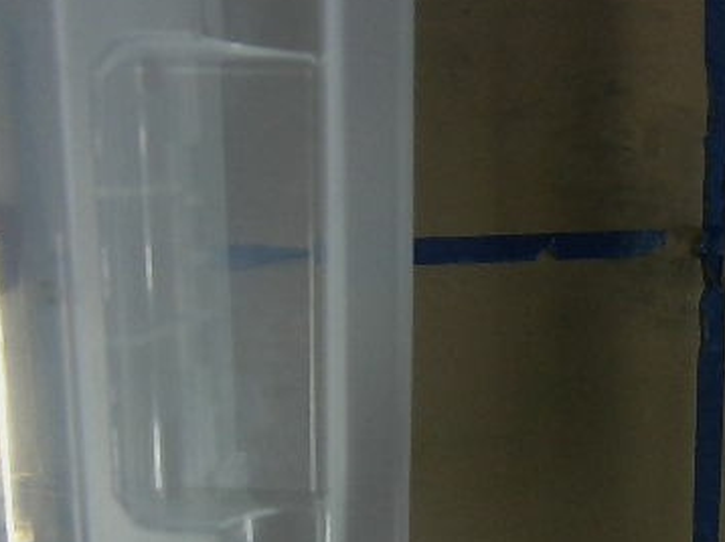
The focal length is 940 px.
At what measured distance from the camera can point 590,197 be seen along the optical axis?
0.337m

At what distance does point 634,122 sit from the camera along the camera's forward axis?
0.331 m

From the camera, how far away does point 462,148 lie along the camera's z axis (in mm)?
339

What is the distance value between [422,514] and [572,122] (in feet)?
0.525

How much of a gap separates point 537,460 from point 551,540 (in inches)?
1.34

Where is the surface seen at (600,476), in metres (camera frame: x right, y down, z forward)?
(0.092, 0.079, 0.351)

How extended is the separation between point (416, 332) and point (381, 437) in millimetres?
179

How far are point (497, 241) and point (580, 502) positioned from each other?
0.107 m

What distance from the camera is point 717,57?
32.5 centimetres

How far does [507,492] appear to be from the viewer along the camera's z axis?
1.168 ft

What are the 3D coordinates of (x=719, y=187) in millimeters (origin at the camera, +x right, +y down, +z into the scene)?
(129, -31, 331)

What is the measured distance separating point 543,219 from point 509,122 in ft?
0.121

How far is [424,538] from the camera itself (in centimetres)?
36.2

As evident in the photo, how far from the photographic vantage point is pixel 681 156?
1.086ft

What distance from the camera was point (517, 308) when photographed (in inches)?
13.59

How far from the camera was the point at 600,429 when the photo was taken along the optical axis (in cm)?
34.8

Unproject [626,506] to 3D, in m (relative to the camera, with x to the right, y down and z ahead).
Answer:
(0.103, 0.092, 0.352)

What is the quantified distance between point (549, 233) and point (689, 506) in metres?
0.121
